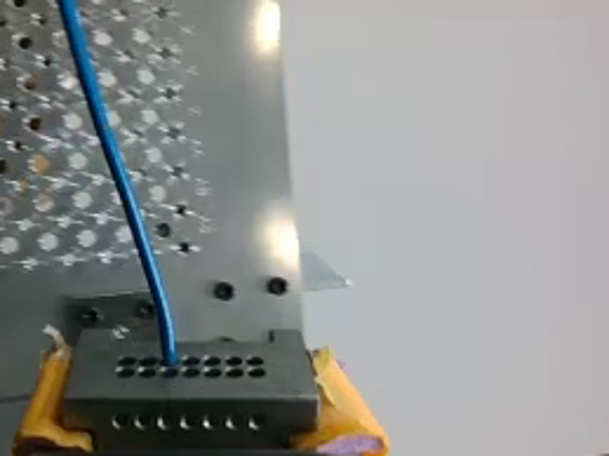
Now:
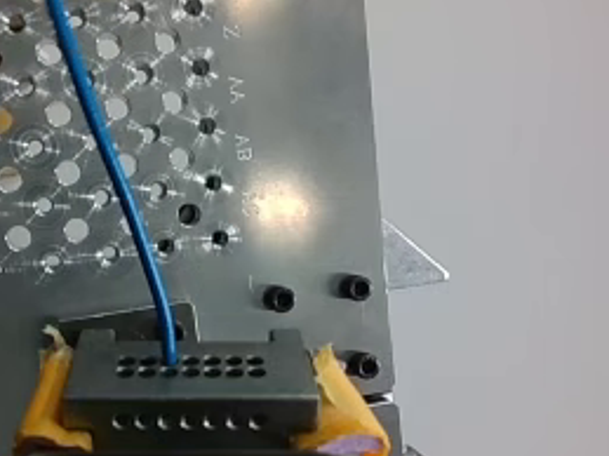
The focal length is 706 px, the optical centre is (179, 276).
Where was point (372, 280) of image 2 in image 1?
[291, 282]
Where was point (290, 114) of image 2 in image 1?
[235, 165]
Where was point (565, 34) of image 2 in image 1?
[445, 114]
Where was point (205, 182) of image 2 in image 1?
[176, 209]
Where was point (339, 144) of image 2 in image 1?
[269, 187]
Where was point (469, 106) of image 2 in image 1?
[372, 163]
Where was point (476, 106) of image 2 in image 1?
[377, 164]
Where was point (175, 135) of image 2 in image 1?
[156, 177]
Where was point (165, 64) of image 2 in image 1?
[152, 130]
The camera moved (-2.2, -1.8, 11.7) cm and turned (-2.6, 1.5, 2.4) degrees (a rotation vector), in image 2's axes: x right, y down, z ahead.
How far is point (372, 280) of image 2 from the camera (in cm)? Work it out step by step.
Match in image 1: (291, 282)
Lens distortion: small
Without the rotation = (291, 282) rotated by (2.6, -1.5, -2.4) degrees = (272, 246)
Shift in x = 272 - 372 = -100 px
Pixels from centre = 272 - 179 = 93 px
Depth = (focal length * move right - pixels from centre * move ahead) / shift = (706 * (-2.2) - 93 * 11.7) / (-100) = (-1553.2 - 1088.1) / (-100) = -2641.3 / (-100) = 26.4 cm
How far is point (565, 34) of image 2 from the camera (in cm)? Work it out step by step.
Match in image 1: (445, 114)
Lens distortion: small
Without the rotation = (445, 114) rotated by (2.6, -1.5, -2.4) degrees = (419, 71)
Shift in x = 419 - 565 = -146 px
Pixels from centre = 419 - 179 = 240 px
Depth = (focal length * move right - pixels from centre * move ahead) / shift = (706 * (-2.2) - 240 * 11.7) / (-146) = (-1553.2 - 2808) / (-146) = -4361.2 / (-146) = 29.9 cm
